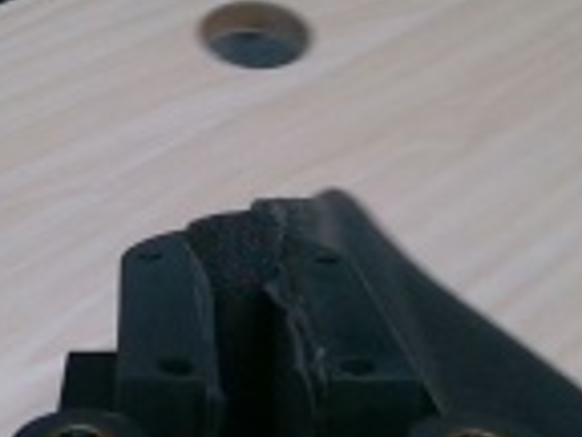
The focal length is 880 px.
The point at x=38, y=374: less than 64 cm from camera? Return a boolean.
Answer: true
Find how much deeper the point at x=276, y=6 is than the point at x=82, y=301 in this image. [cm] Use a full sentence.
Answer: The point at x=276, y=6 sits deeper in the scene than the point at x=82, y=301, by 12.5 cm.
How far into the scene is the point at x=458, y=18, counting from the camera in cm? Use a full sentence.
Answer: The camera is separated from the point at x=458, y=18 by 41.6 cm.
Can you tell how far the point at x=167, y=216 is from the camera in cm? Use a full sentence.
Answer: Looking through the camera, the point at x=167, y=216 is about 31.5 cm away.
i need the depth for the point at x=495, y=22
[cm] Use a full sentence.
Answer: The depth at the point at x=495, y=22 is 41.7 cm.
